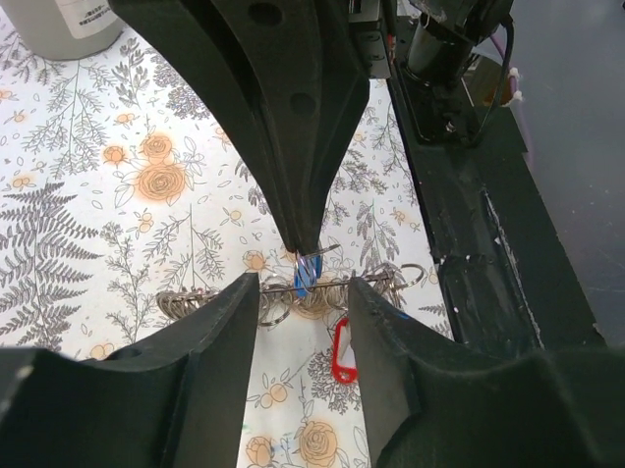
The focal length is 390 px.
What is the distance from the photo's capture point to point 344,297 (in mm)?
311

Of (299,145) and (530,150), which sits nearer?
(299,145)

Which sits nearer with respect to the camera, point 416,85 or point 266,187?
point 266,187

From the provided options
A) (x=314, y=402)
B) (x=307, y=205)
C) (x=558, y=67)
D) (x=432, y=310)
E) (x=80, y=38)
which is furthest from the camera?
(x=558, y=67)

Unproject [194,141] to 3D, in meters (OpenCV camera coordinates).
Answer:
(-0.115, -0.089, 0.371)

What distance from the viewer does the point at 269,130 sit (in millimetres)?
131

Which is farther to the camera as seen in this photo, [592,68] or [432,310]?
[592,68]

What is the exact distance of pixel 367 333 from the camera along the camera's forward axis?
9.9 cm

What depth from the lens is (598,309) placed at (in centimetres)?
32.7

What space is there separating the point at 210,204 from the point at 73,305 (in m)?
0.134

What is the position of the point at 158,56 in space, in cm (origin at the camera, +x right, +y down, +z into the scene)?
(-17.0, -19.6, 42.1)

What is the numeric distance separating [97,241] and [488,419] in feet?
1.107

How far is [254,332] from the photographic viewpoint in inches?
5.29

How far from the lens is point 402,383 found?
2.50 inches

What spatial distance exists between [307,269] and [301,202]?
0.144ft

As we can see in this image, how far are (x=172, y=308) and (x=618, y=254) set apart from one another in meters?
0.395

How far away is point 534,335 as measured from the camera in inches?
12.24

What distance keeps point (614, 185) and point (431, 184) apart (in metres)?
0.193

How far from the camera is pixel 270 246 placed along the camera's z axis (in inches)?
12.86

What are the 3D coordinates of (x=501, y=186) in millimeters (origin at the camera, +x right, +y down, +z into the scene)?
(184, -46, 377)

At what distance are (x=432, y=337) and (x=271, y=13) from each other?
0.083m

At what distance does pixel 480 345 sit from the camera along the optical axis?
304 mm

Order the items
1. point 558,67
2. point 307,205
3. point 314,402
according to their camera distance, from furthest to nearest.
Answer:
point 558,67, point 314,402, point 307,205
